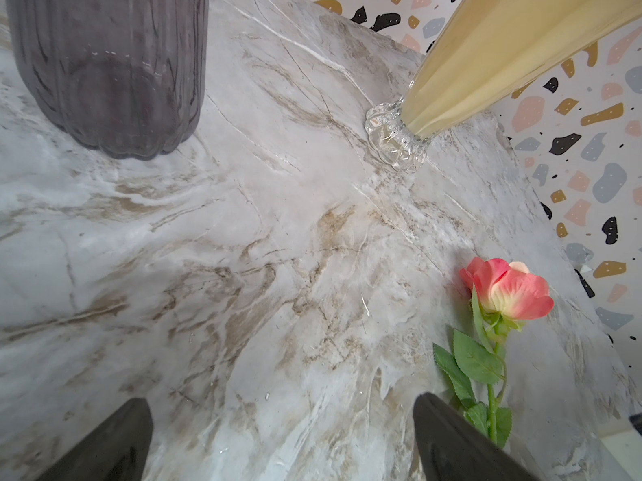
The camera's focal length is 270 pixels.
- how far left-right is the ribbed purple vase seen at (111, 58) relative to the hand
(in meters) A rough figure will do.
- Left by 0.08 meters.
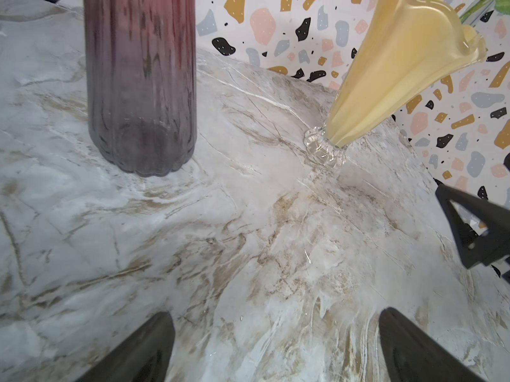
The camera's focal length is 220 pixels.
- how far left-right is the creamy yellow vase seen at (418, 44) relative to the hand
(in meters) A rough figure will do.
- Right by 0.16 meters.
